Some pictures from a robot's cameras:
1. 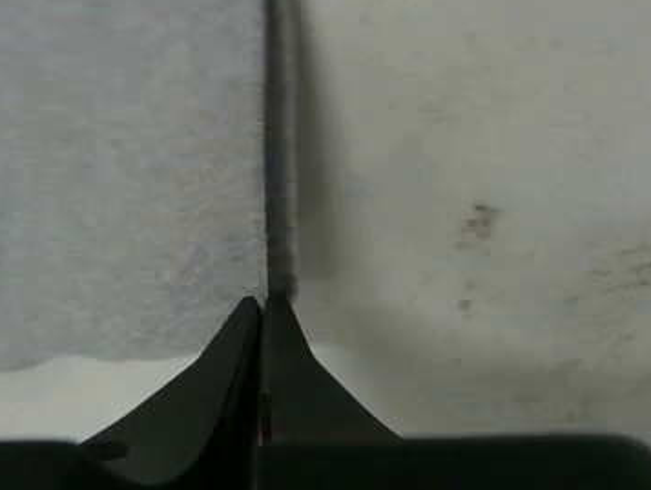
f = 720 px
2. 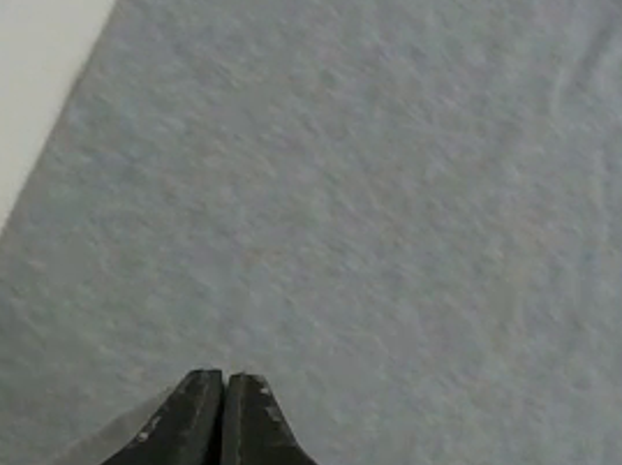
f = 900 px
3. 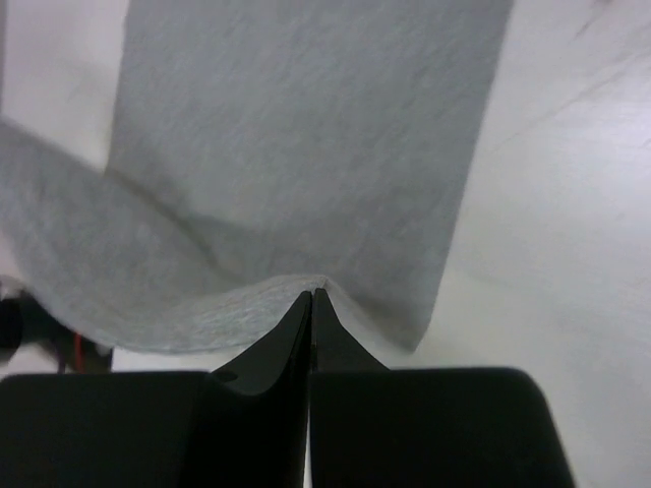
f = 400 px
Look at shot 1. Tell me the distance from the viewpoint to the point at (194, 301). approximately 20.0 centimetres
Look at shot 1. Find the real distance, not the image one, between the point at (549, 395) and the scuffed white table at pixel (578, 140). approximately 4.9 centimetres
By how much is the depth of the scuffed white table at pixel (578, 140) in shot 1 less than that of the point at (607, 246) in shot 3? 6.8 centimetres
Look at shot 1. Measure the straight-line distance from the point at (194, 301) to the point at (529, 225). approximately 9.9 centimetres
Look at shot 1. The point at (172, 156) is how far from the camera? approximately 19.8 centimetres
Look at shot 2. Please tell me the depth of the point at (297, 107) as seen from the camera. approximately 35.1 centimetres
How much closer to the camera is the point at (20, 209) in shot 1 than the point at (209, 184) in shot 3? 9.2 centimetres
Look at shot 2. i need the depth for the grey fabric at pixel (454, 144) approximately 38.9 centimetres
